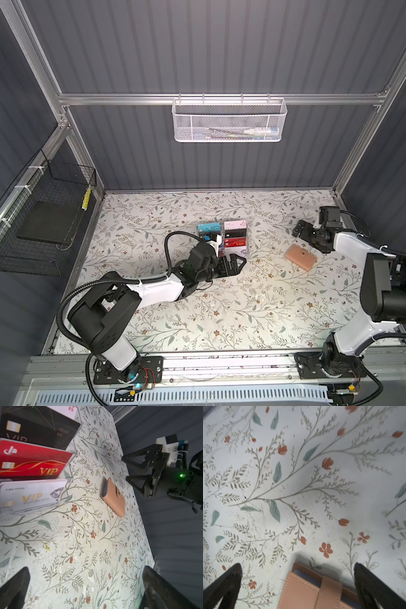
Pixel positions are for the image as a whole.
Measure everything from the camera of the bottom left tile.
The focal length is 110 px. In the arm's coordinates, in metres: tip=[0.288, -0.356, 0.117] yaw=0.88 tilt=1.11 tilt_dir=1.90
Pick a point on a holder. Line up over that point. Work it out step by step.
Holder: at (113, 497)
Spot straight below the gripper: (31, 568)
Gap right in the image ≈ 0.200 m
Gap up in the image ≈ 0.168 m
Image right, in the arm's axes = (cos(yaw), sin(yaw)) = (cos(0.88), sin(0.88)) = (0.637, 0.771)
Image up, in the arm's axes = (-sin(yaw), cos(yaw)) = (-0.771, 0.637)
Move = gap right · image right + gap up · image up = 0.200 · (0.637, 0.771) + 0.168 · (-0.771, 0.637) = (-0.002, 0.261) m
Target = tip + move = (0.288, -0.356) + (-0.002, 0.261) = (0.286, -0.095) m
Length of the move = √((-0.002)² + 0.261²) = 0.261 m
Lined up before moving (within 0.02 m)? 0.261 ≥ 0.02, so no
